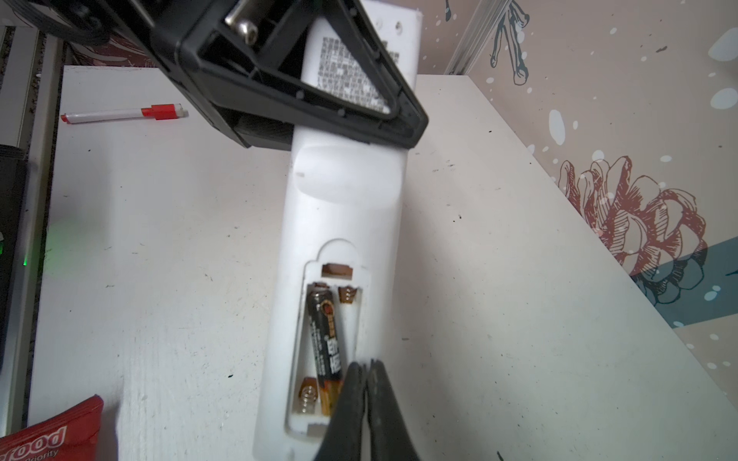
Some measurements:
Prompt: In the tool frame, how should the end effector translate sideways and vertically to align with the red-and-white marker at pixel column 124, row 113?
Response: left: 0.283 m; up: 0.061 m

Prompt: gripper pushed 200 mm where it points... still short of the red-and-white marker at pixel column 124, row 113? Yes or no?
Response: yes

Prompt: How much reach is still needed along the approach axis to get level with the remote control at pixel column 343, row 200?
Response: 0.033 m

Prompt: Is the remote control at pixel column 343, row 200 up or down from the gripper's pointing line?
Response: up

